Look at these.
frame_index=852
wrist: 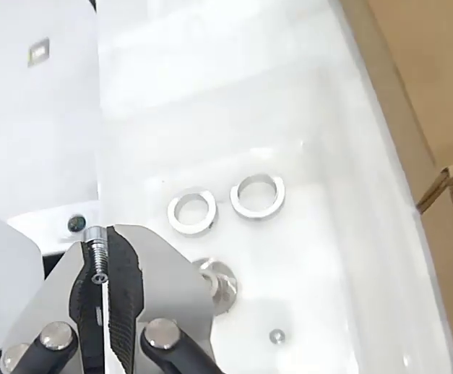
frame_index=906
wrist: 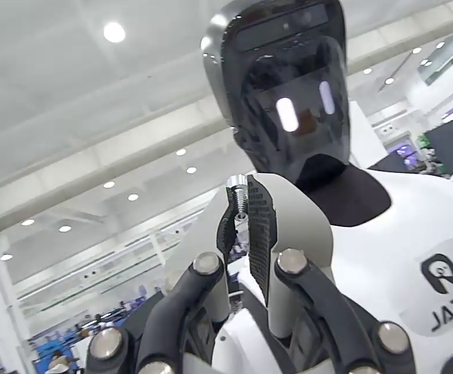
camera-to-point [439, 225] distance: 24.3 cm
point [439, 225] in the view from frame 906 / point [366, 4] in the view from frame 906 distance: 617.5 cm
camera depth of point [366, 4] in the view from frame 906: 484.6 cm
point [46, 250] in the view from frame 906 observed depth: 653.7 cm
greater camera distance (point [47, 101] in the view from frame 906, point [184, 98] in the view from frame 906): point [184, 98] in the view from frame 906
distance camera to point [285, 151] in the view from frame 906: 32.3 cm
